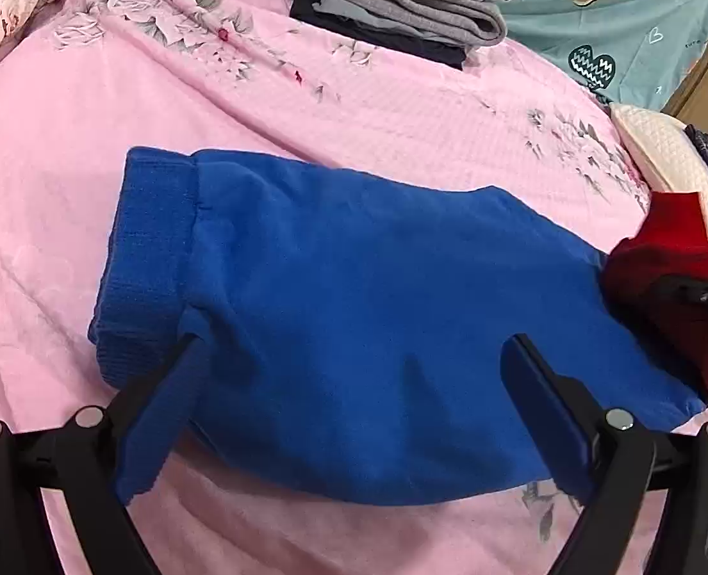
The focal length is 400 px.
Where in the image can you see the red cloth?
(667, 232)

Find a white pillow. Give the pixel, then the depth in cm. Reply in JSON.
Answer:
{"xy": [673, 168], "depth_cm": 56.8}

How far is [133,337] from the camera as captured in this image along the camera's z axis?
0.118 m

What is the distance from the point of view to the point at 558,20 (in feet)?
1.842

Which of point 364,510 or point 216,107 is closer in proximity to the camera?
point 364,510

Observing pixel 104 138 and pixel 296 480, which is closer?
pixel 296 480

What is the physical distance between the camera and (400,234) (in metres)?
0.189

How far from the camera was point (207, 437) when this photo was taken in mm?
118

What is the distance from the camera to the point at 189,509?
0.383 feet

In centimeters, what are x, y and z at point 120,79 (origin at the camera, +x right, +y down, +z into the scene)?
(-17.9, -15.1, 22.9)

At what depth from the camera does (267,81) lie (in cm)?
29.0

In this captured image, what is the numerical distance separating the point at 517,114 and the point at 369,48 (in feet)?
0.738

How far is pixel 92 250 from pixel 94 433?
5.28 inches

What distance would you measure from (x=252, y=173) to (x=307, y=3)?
30.7cm

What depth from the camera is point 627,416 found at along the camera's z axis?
0.073 metres

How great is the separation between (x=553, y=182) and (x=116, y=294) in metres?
0.423

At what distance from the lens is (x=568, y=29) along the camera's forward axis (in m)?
0.574

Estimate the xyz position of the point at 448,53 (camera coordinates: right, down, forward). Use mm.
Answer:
(117, -282, 410)

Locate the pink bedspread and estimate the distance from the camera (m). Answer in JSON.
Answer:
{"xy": [32, 219], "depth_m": 0.155}

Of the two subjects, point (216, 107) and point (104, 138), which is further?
point (216, 107)
